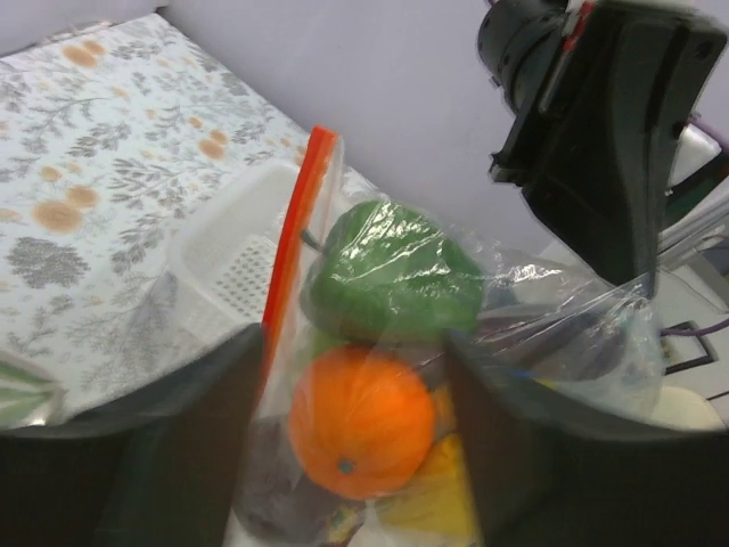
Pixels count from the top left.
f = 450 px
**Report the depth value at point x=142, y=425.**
6.5 centimetres

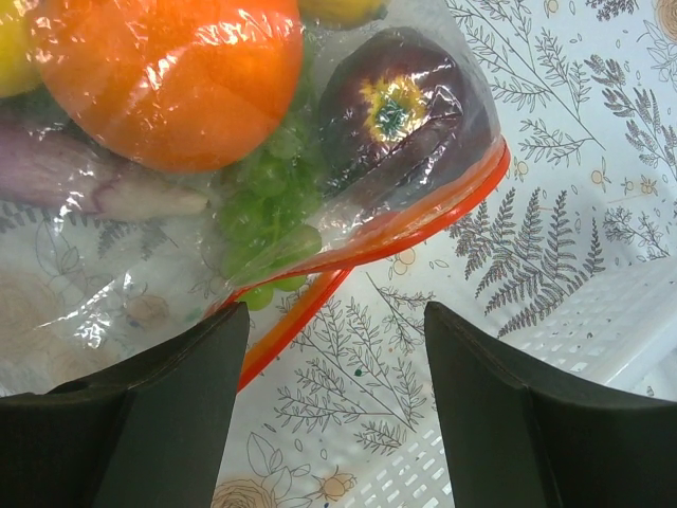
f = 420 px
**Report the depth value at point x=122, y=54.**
12.0 centimetres

